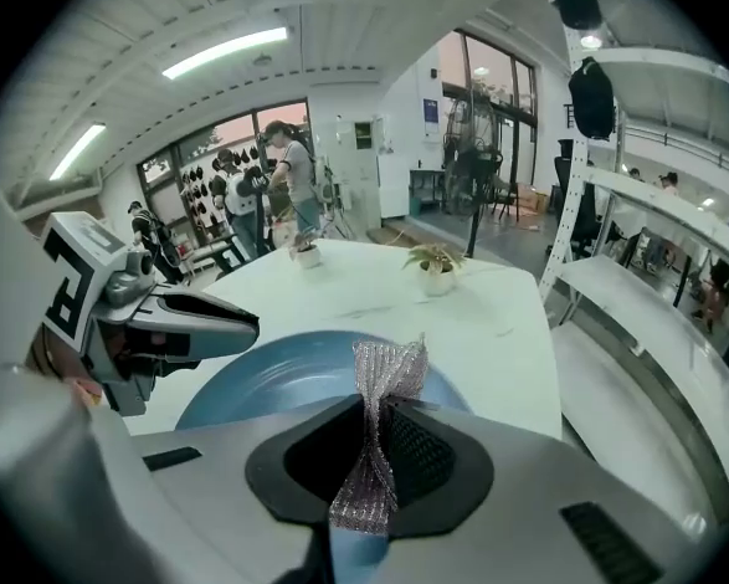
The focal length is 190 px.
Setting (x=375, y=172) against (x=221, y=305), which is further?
(x=375, y=172)

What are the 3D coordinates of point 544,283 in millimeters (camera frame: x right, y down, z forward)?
(707, -43, 557)

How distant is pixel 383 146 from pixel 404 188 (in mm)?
739

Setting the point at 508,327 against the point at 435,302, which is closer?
the point at 508,327

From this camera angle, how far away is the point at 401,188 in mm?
2822

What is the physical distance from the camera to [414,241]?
219.8cm

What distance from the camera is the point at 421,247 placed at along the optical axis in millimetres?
259

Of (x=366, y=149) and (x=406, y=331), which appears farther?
(x=366, y=149)

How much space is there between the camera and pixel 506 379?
5.93 inches

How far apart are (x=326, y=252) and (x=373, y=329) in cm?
32.9

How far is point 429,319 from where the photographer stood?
0.794ft

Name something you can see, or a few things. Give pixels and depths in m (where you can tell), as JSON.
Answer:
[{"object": "plate", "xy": [273, 375], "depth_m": 0.181}, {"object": "scrubber", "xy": [381, 414]}]

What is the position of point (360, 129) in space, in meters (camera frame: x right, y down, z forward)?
(-0.085, -2.376, 2.289)

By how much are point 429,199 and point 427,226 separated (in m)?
1.092

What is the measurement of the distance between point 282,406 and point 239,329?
8.6 cm

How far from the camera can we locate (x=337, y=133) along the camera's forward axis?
2250 mm

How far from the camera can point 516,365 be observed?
16.0cm

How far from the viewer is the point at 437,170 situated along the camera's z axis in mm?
2882
